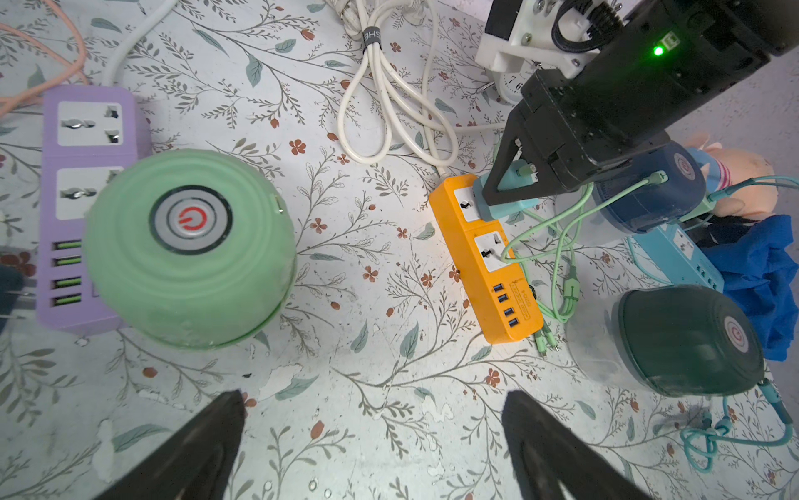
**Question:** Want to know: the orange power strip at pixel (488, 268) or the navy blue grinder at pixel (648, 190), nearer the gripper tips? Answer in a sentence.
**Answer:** The orange power strip sits closer.

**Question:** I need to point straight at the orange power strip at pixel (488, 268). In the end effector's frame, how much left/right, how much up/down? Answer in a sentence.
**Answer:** It's 10.1 cm to the right and 4.6 cm down in the gripper's frame.

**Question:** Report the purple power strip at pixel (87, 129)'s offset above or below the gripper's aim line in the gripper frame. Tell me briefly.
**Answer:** Estimate: 7.0 cm up.

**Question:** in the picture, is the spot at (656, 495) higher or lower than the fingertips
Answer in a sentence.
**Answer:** The spot at (656, 495) is lower in the picture.

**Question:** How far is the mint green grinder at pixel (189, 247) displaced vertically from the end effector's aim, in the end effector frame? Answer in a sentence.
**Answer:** It's 3.9 cm up.

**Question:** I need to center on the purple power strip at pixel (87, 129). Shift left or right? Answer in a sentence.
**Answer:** I'd say left.

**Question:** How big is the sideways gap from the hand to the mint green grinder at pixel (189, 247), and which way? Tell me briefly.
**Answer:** About 7.4 cm to the left, I think.

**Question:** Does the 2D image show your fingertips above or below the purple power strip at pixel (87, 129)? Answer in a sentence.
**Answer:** In the 2D image, the fingertips are below the purple power strip at pixel (87, 129).

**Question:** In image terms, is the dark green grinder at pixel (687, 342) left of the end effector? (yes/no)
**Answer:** no

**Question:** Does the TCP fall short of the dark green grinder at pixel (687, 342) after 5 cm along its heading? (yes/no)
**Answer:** yes

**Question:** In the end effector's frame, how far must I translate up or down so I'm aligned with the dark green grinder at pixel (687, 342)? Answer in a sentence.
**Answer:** The up/down move of the end effector in its own frame that lines it up with the dark green grinder at pixel (687, 342) is 7.4 cm down.

